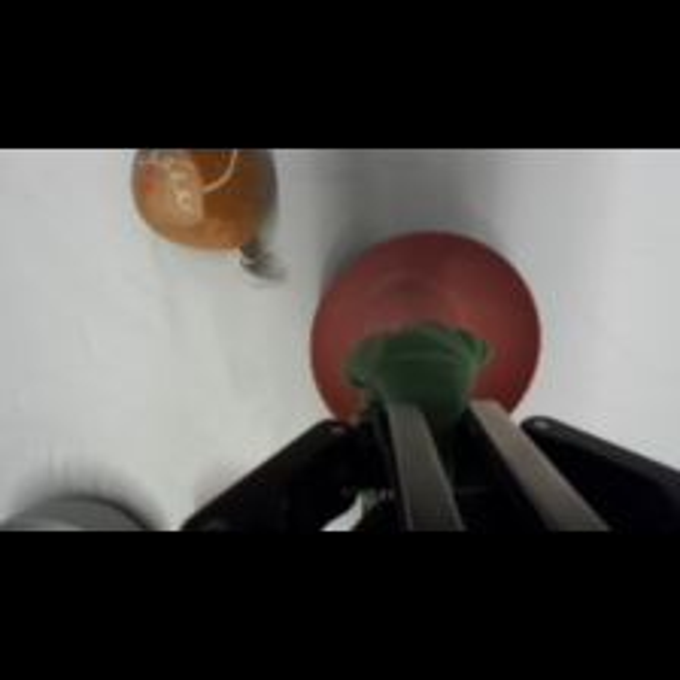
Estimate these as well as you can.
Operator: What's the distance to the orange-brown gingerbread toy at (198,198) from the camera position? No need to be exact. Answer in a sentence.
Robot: Its depth is about 23 centimetres.
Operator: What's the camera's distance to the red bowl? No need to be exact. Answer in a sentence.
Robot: It's 30 centimetres away.
